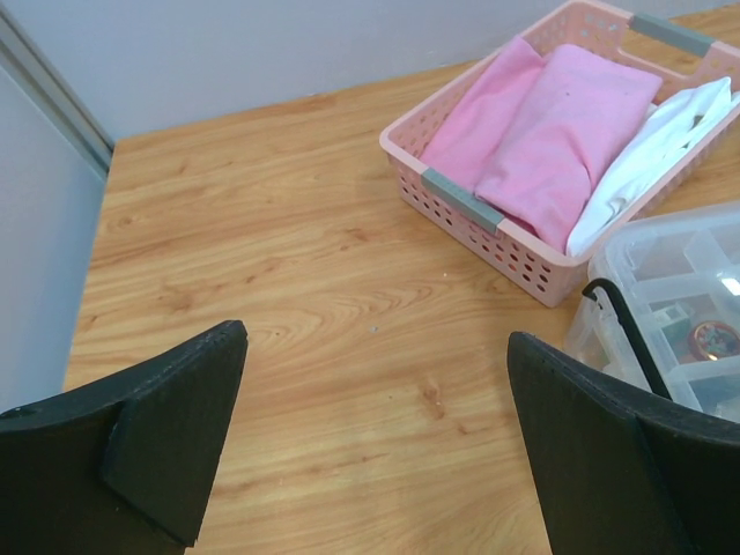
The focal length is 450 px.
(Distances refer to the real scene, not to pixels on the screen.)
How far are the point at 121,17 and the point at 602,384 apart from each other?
1.897ft

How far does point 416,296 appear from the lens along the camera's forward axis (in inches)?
16.02

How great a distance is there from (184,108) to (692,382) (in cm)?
59.6

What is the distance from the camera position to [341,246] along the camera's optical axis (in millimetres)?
448

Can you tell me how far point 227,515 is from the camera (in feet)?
1.086

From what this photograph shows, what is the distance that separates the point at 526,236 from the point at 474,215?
44 millimetres

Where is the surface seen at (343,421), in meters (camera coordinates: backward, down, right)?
(-0.356, 0.110, -0.026)

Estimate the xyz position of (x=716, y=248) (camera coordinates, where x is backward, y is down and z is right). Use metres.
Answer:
(-0.247, -0.019, 0.188)

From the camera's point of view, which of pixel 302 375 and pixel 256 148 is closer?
pixel 302 375

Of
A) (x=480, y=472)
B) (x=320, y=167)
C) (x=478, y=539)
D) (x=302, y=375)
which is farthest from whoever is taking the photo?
(x=320, y=167)

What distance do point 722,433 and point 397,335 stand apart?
32.3 cm

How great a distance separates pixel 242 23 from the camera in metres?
0.498

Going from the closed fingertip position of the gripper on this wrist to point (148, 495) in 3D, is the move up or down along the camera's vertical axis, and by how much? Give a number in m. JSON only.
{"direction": "down", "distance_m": 0.024}

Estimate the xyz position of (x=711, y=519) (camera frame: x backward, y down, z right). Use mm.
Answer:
(-60, 32, 45)

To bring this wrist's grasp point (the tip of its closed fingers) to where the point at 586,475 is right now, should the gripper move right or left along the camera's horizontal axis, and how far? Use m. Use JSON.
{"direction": "right", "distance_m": 0.044}

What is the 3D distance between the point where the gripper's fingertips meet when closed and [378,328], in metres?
0.246

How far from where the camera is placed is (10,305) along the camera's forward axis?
405mm

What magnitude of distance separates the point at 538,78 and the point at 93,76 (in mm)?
494

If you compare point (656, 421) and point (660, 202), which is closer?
point (656, 421)

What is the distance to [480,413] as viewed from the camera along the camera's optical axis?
346 millimetres

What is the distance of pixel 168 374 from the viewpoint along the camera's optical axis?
97mm

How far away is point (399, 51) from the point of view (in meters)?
0.556

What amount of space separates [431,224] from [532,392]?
33.4cm

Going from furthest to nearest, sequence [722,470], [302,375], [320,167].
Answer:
[320,167], [302,375], [722,470]

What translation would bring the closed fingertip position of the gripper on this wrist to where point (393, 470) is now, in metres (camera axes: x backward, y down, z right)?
(-0.183, 0.120, 0.013)

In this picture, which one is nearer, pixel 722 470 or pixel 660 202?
pixel 722 470

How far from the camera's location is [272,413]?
36.7cm
